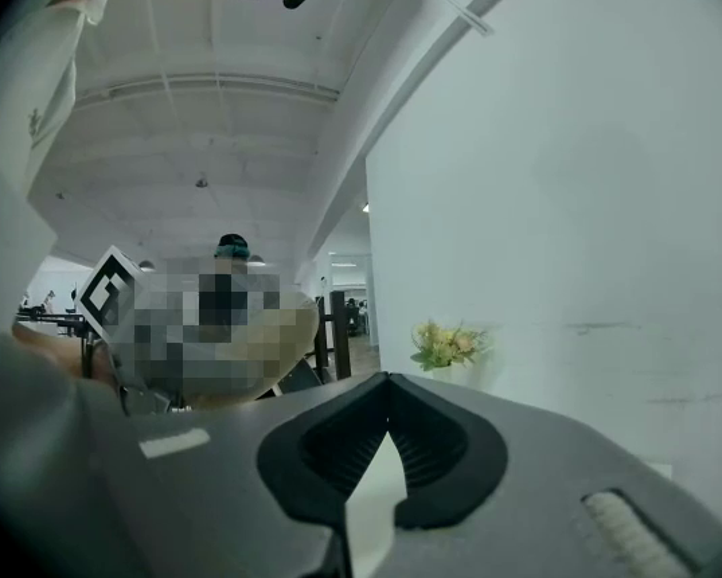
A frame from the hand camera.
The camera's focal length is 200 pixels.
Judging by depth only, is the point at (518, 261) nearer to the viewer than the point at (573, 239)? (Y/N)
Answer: N
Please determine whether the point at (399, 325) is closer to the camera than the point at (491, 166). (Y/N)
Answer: N
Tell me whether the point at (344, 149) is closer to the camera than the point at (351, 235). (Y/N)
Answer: Y
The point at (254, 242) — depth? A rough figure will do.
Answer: approximately 212 inches
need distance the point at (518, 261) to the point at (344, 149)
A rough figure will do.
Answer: approximately 63 inches
